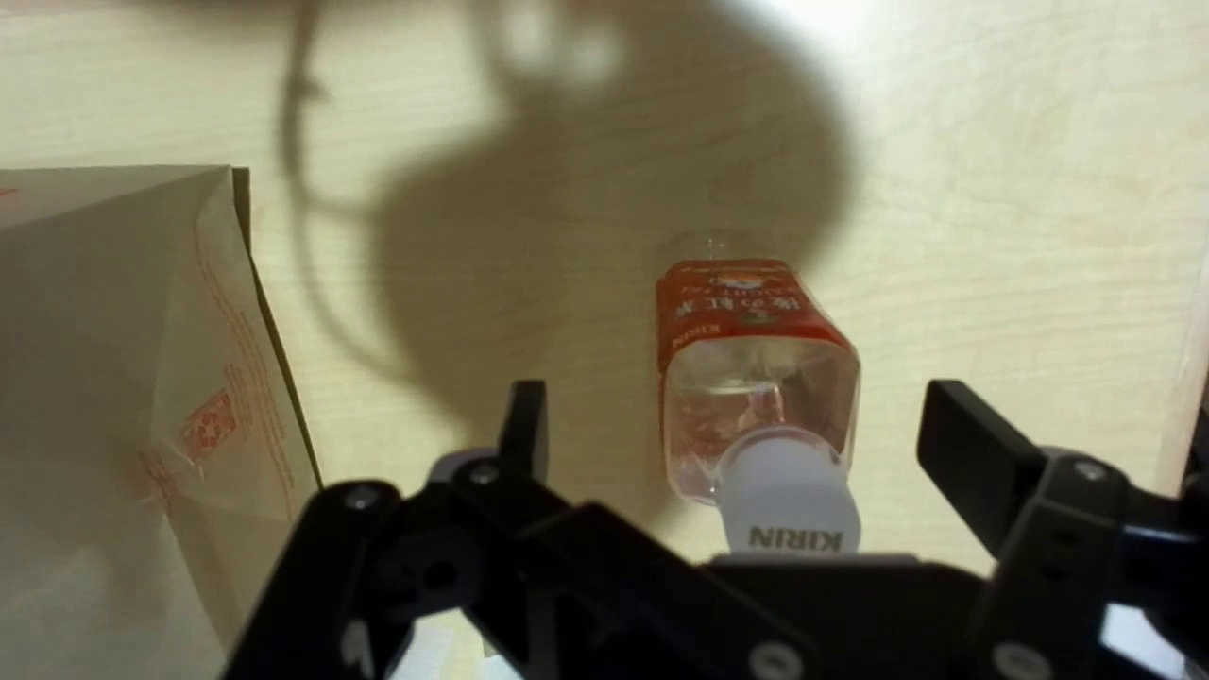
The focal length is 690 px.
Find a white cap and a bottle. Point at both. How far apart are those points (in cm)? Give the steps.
White cap: pixel (782, 494), depth ≈ 16.7 cm
Bottle: pixel (757, 357), depth ≈ 20.5 cm
Offset across the image ≈ 3.2 cm
Depth offset = 20.5 - 16.7 = 3.8 cm
Straight-line distance = √(offset across the image² + depth offset²) = √(3.2² + 3.8²) = 5.0 cm
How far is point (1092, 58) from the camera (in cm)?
31.3
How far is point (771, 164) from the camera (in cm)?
33.8
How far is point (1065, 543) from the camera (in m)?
0.092
